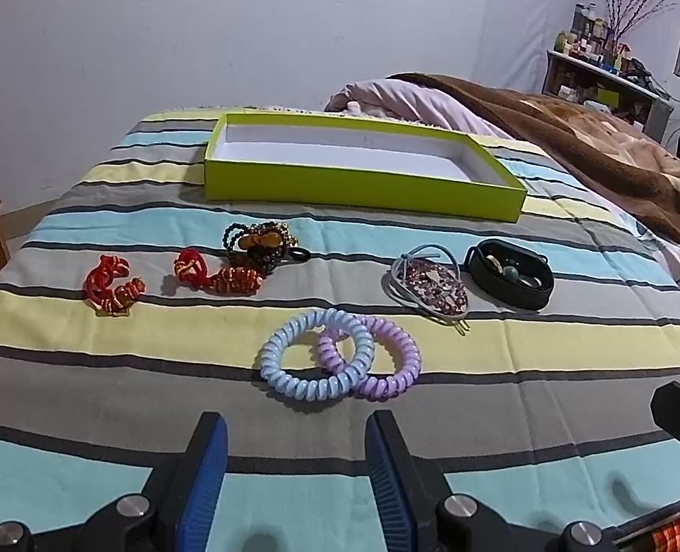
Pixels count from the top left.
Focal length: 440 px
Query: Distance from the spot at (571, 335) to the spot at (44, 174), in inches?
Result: Straight line: 55.8 in.
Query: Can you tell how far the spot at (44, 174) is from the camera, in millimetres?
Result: It's 1106 mm away.
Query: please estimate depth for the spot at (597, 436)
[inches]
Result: Around 7.4 in.
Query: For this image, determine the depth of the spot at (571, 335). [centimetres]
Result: Somewhere near 25.8 cm.
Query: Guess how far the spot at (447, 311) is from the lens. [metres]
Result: Around 0.251 m.
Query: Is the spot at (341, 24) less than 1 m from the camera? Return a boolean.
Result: false
